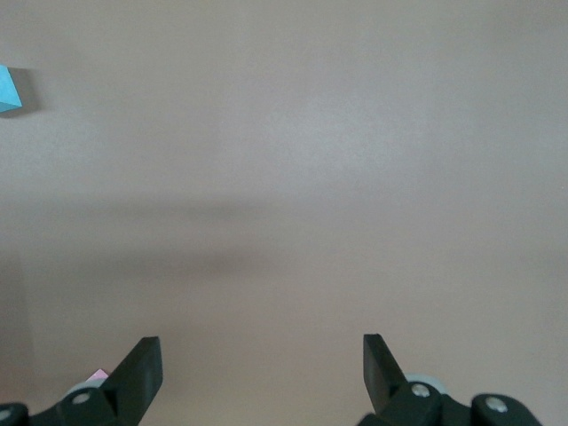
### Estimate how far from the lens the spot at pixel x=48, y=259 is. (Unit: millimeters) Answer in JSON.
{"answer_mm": 575}

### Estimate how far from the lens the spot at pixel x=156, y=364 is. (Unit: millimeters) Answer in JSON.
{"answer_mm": 148}

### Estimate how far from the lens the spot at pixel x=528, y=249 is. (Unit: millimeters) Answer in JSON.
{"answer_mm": 601}

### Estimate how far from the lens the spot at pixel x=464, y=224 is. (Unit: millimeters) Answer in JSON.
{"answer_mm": 591}

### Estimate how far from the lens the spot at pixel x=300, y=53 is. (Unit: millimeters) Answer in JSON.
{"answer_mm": 540}

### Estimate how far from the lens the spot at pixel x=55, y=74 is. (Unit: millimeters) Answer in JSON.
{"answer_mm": 533}

